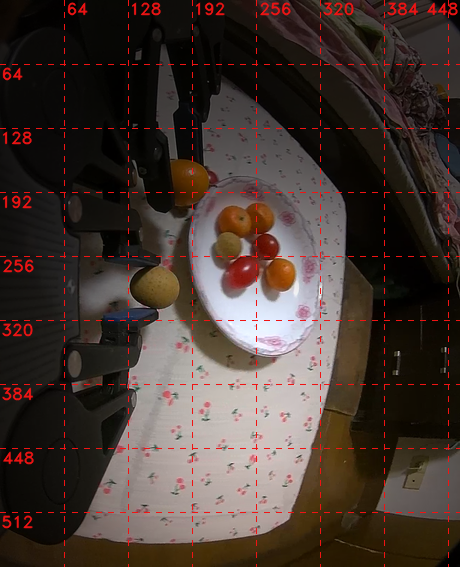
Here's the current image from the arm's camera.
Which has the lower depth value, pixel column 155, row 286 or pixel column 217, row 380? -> pixel column 155, row 286
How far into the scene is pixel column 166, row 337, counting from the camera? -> around 21.9 cm
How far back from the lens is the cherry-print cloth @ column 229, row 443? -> around 23.3 cm
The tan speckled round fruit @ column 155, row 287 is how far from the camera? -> around 14.0 cm
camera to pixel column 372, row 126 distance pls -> around 35.1 cm
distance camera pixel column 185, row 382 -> around 22.2 cm
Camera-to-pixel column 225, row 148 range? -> around 29.8 cm
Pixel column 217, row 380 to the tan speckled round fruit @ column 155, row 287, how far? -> around 13.8 cm
